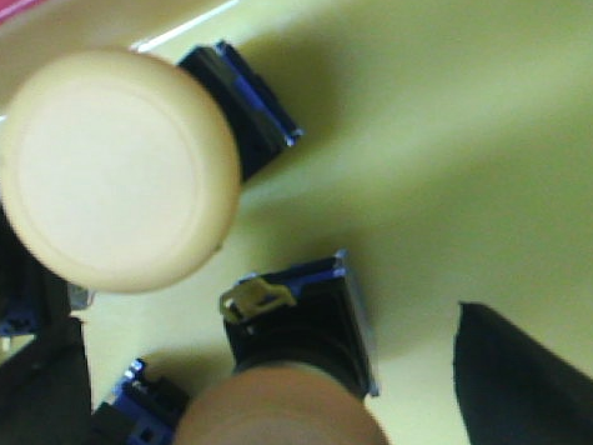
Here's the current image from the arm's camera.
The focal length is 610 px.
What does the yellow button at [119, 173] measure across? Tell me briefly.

About 37 mm across.

